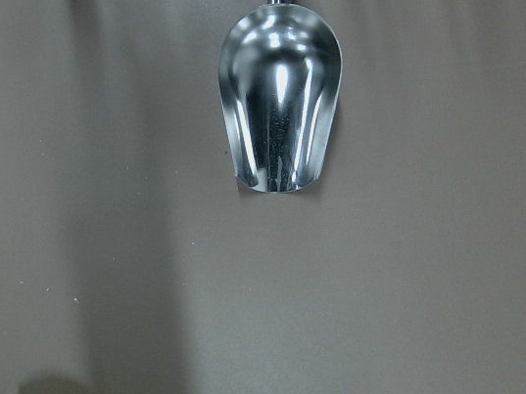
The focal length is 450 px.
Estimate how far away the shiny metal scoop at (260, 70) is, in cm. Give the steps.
True size ≈ 9.5 cm
Edges: (218, 70), (340, 70)
Size in the image = 340 - 218 = 122 px
Depth = focal length × true size / size in the image = 450 × 9.5 / 122 = 35.0 cm
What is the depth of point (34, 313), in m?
0.398
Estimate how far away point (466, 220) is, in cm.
37.5
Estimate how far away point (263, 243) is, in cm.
38.6
